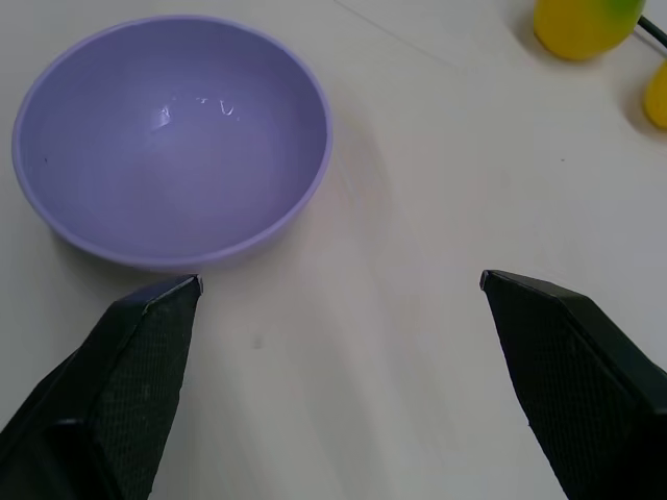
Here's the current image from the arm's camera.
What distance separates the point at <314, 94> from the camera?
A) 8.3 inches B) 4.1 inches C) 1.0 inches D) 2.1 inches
A) 8.3 inches
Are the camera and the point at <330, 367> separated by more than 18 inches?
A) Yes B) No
B) No
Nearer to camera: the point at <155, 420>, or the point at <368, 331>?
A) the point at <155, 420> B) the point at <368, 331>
A) the point at <155, 420>
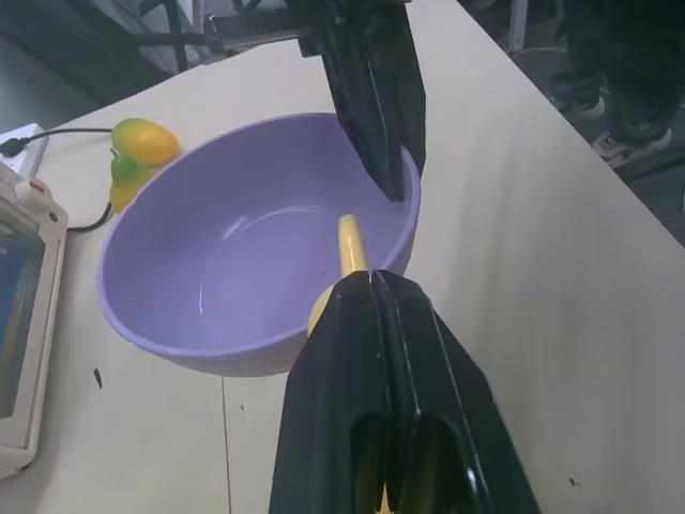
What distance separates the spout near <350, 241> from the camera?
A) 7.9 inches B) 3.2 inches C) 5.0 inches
C) 5.0 inches
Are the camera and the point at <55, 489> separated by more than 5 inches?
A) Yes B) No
A) Yes
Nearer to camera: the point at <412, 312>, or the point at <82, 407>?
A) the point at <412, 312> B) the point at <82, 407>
A) the point at <412, 312>
